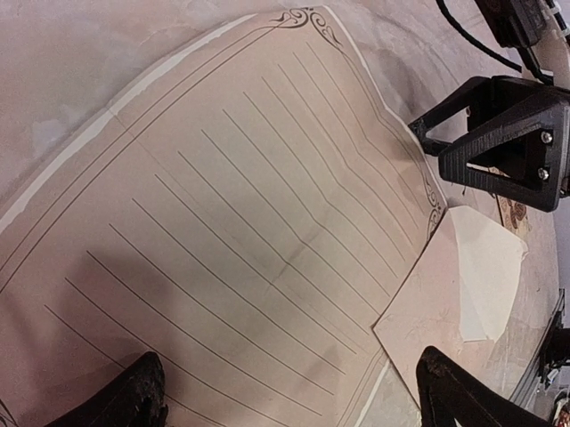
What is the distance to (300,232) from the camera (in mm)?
138

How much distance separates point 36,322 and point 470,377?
133 mm

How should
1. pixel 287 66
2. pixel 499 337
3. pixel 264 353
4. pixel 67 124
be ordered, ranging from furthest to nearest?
pixel 499 337 → pixel 287 66 → pixel 264 353 → pixel 67 124

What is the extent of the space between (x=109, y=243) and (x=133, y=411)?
0.06 m

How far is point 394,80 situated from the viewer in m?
0.20

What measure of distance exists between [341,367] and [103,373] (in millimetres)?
107

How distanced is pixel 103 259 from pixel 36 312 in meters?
0.03

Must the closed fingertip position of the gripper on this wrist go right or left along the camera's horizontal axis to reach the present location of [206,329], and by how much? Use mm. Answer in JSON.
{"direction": "left", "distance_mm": 31}

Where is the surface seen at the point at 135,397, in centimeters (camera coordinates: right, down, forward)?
(-4.3, 5.3, 7.3)

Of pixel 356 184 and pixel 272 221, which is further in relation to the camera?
pixel 356 184

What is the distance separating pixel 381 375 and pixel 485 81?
204mm

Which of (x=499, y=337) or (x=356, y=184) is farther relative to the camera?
(x=499, y=337)

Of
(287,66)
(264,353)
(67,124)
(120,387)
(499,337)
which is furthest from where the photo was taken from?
(499,337)

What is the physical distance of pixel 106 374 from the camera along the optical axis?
86mm

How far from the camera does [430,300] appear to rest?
0.19 metres

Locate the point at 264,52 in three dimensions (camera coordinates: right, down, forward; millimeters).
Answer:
(-11, -79, 141)

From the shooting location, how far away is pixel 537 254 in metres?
0.38

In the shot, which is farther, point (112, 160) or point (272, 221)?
point (272, 221)

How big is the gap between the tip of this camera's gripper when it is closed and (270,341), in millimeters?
29

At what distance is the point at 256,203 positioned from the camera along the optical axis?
12.9 centimetres

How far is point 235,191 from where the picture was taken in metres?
0.12

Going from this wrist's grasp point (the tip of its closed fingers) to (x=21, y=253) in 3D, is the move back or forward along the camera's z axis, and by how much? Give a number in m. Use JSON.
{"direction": "back", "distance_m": 0.017}

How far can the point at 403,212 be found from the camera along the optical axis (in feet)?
0.59

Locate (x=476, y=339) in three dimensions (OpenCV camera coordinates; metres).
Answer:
(0.164, 0.107, 0.221)

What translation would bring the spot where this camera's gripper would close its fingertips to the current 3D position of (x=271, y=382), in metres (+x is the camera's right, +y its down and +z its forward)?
(-0.007, 0.020, 0.025)

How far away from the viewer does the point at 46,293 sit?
80 millimetres

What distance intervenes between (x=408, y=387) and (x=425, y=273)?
0.242ft
